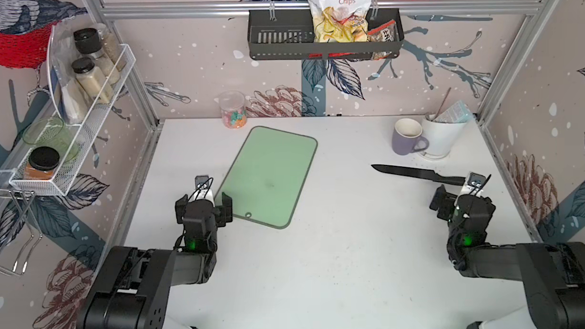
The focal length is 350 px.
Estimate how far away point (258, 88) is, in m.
1.200
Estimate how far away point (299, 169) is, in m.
1.082
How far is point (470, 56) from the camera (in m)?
1.117
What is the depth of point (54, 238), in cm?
80.1
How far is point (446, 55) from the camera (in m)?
1.119
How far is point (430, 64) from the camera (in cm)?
114.9
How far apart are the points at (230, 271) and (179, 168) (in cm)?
37.9
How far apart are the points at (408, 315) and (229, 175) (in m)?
0.619
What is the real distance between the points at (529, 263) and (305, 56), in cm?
66.7
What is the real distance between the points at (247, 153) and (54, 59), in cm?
58.8
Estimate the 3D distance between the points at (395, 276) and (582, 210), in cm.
47.9
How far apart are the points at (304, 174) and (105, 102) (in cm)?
56.9
